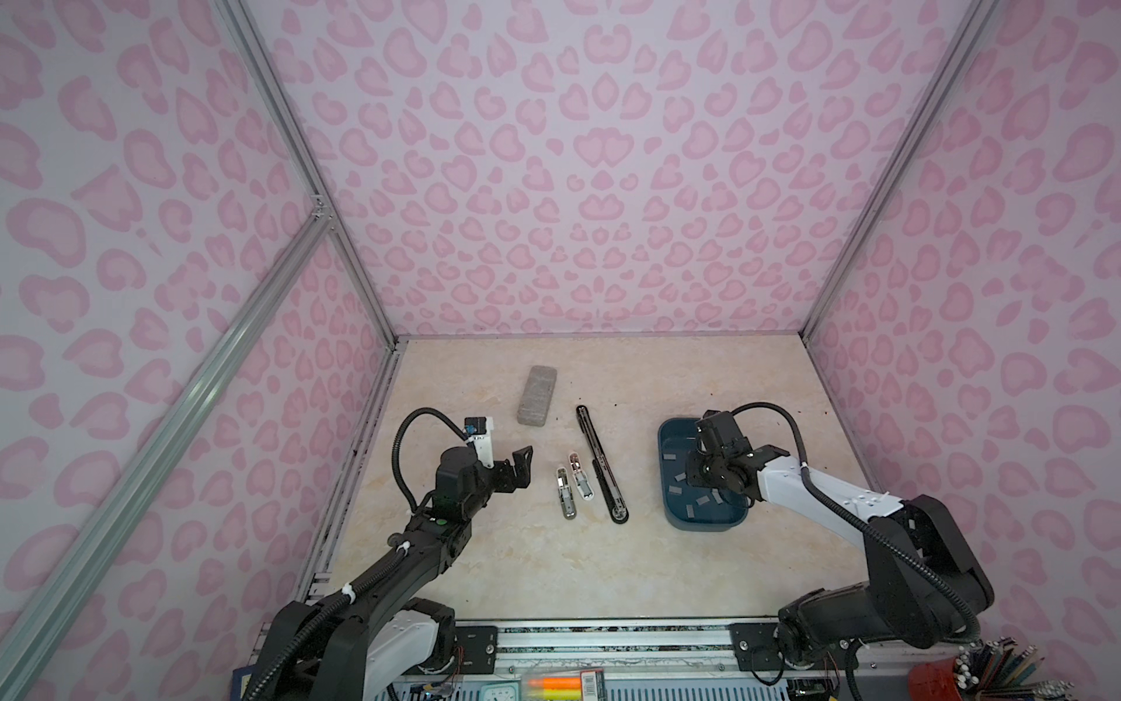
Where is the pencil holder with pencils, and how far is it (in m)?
(992, 668), 0.624 m
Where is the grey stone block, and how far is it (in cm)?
(534, 404), 105.0 cm
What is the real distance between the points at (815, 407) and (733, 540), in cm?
42.6
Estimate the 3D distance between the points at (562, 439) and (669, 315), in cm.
47.8
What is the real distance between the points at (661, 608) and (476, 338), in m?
0.82
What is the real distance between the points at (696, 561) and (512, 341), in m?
0.72
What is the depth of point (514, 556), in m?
0.85
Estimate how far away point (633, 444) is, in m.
1.02
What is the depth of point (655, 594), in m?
0.81
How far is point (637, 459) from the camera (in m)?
0.99
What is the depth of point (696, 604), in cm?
80.4
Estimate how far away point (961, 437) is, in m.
0.79
